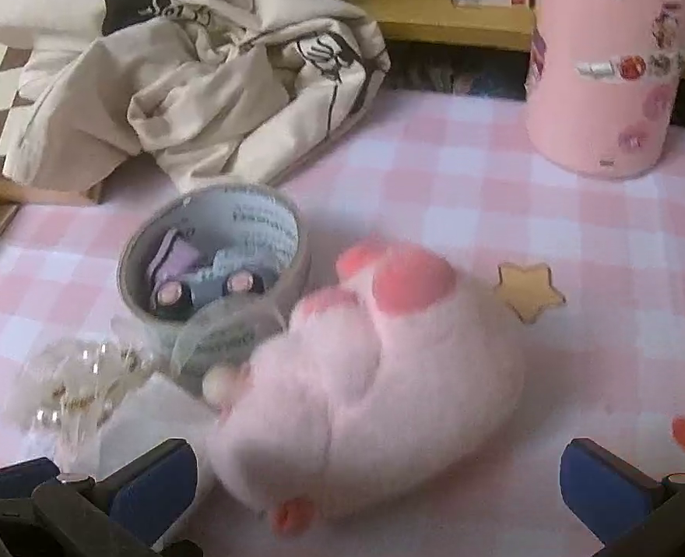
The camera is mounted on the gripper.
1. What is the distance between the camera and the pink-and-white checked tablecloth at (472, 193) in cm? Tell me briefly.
Roughly 30.4 cm.
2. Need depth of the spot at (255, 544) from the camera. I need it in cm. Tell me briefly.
About 19.8 cm.
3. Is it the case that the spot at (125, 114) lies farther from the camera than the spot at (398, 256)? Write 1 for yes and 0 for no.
1
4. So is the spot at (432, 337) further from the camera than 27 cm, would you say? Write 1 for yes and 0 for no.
0
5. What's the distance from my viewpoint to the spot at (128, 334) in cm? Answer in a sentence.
It's about 23.1 cm away.
